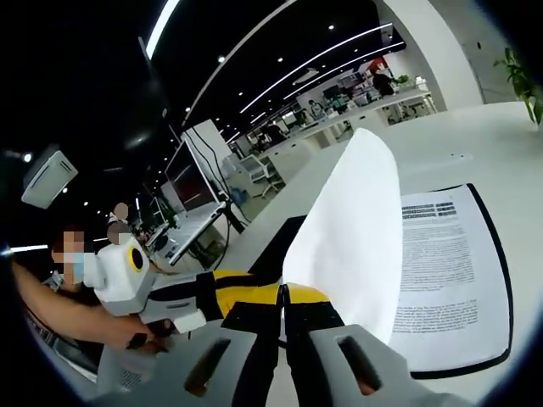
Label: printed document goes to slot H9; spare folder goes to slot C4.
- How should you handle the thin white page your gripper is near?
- Gently, without creasing or tearing it
- Estimate the distance between the camera and the spot at (411, 101). I need it in feet.
- 7.9 feet.
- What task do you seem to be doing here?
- Lifting or turning a sheet of paper
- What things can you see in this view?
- Printed papers, white desks, a plant, office chairs, a person
- How far from the camera would you say the sheet at (356, 238) is, in feet?
- 0.5 feet.
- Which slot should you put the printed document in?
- The printed document should go in slot H9.
